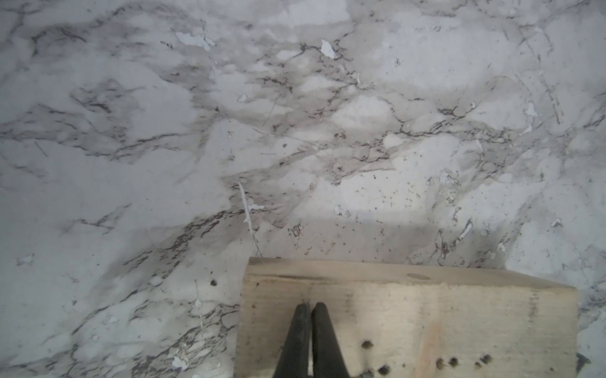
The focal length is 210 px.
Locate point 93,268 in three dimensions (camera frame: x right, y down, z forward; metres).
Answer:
(-0.099, 0.033, 0.099)

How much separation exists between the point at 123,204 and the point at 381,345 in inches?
5.19

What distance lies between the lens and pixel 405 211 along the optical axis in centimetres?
12.7

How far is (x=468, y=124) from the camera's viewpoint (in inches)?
5.24

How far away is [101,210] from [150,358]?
0.071m

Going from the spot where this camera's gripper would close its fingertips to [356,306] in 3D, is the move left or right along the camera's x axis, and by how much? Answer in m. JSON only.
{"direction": "right", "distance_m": 0.021}

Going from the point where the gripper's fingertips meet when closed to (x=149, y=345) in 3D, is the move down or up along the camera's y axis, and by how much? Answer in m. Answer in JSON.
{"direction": "down", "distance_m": 0.020}

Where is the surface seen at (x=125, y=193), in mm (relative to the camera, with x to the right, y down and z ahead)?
(-85, 0, 100)

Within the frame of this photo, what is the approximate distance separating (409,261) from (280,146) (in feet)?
0.326

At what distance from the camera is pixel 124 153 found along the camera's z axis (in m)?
0.099

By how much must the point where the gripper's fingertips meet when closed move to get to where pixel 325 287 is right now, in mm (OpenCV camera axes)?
(8, -14, -7)

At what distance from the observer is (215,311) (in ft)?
0.358

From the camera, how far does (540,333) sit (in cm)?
10.8

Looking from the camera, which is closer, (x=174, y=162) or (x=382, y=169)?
(x=174, y=162)

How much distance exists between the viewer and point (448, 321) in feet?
0.328

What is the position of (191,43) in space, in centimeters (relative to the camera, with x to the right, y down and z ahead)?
(-5.6, -6.7, 10.3)

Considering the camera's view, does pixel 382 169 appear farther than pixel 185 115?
Yes

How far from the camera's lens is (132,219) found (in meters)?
0.101

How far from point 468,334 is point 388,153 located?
0.305 feet

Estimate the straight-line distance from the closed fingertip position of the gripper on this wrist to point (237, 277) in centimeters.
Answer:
4.0

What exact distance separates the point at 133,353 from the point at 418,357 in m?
0.135

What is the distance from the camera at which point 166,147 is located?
103 mm

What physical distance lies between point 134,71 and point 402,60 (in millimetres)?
139

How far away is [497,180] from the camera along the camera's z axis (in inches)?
5.45
